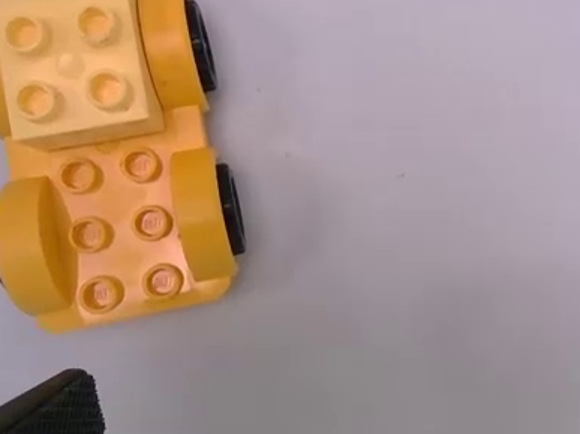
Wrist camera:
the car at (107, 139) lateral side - Left
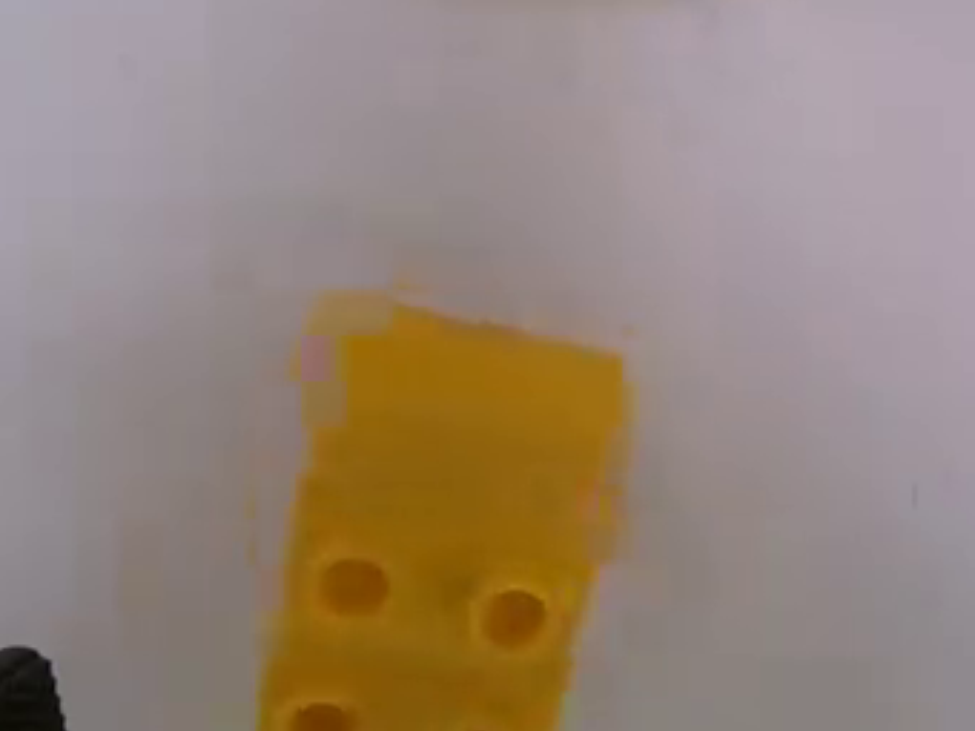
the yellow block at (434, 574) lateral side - Left
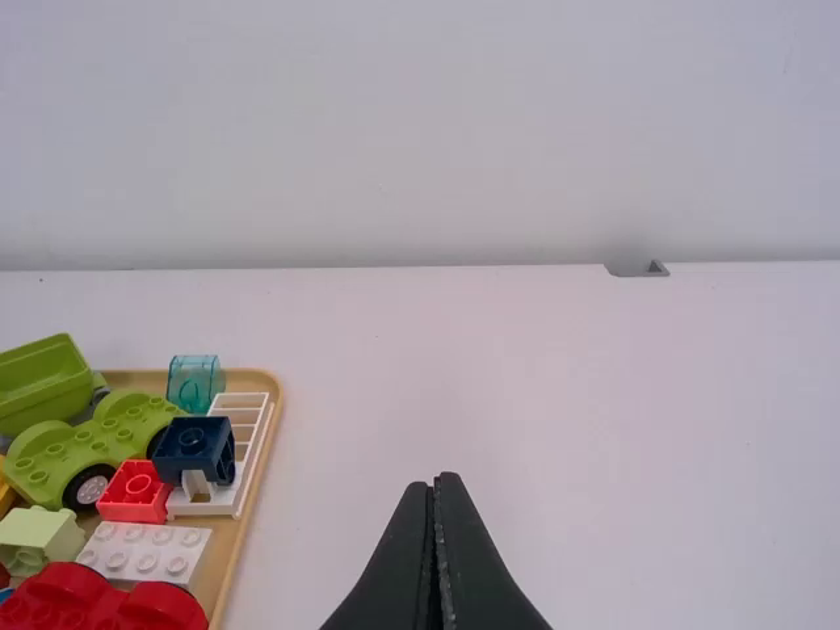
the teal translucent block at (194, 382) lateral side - Left
